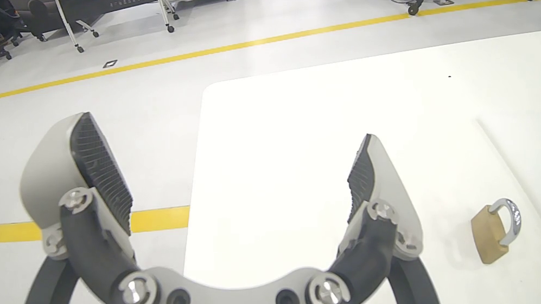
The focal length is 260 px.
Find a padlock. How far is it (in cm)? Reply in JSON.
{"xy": [492, 235], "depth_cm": 21.5}
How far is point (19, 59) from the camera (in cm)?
307.8
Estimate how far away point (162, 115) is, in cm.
170.7
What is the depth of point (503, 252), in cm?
20.9
